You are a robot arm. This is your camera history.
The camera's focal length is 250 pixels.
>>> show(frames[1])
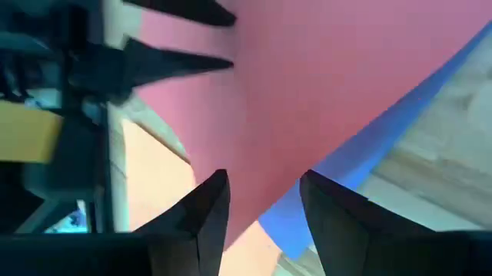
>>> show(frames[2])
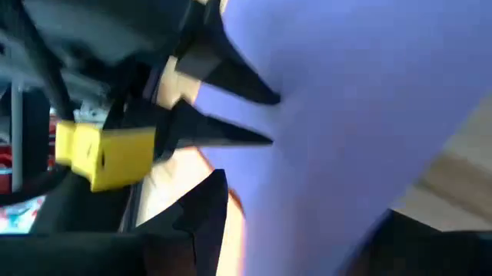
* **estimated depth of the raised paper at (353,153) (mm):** 135
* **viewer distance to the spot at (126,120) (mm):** 120
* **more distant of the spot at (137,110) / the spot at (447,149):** spot at (137,110)
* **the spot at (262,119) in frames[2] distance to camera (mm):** 190
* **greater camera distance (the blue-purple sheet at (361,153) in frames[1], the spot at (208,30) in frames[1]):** spot at (208,30) in frames[1]
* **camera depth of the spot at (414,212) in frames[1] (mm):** 124
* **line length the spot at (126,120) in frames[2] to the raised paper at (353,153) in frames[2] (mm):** 119
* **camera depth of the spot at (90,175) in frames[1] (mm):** 120
